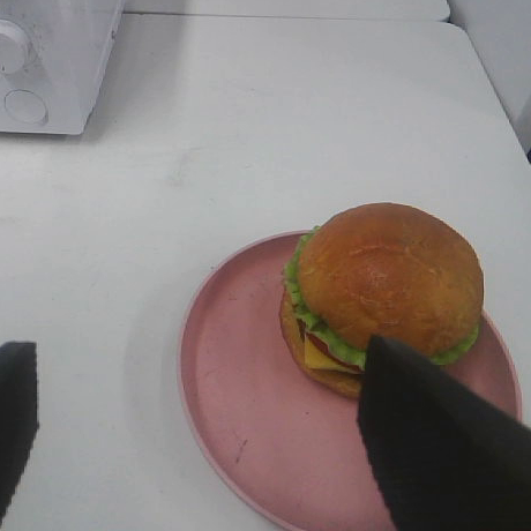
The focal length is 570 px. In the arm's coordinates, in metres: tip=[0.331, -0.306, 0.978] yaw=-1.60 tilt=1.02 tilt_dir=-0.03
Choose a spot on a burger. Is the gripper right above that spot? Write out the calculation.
Burger: pixel (384, 286)
Going straight down, the gripper lands: below the picture
Offset right in the picture: about 0.103 m
Offset up in the picture: about 0.117 m
Picture right, in the arm's axes = (cos(yaw), sin(yaw)) = (cos(-1.60), sin(-1.60)) = (-0.029, -1.000)
Picture up, in the arm's axes = (-sin(yaw), cos(yaw)) = (1.000, -0.029)
Move = offset right * picture right + offset up * picture up = 0.103 * (-0.029, -1.000) + 0.117 * (1.000, -0.029) = (0.114, -0.106) m
Goal = tip + move = (0.331, -0.306) + (0.114, -0.106) = (0.445, -0.412) m
Length of the move = sqrt(0.114^2 + (-0.106)^2) = 0.156 m
Lined up (within 0.02 m)? 0.156 >= 0.02, so no
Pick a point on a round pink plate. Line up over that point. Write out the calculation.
Round pink plate: pixel (246, 416)
Going straight down, the gripper lands: below the picture
Offset right in the picture: about 0.034 m
Offset up in the picture: about 0.081 m
Picture right, in the arm's axes = (cos(yaw), sin(yaw)) = (cos(-1.60), sin(-1.60)) = (-0.029, -1.000)
Picture up, in the arm's axes = (-sin(yaw), cos(yaw)) = (1.000, -0.029)
Move = offset right * picture right + offset up * picture up = 0.034 * (-0.029, -1.000) + 0.081 * (1.000, -0.029) = (0.080, -0.036) m
Goal = tip + move = (0.331, -0.306) + (0.080, -0.036) = (0.411, -0.342) m
Length of the move = sqrt(0.080^2 + (-0.036)^2) = 0.088 m
Lined up to begin with (within 0.02 m)? 0.088 >= 0.02, so no
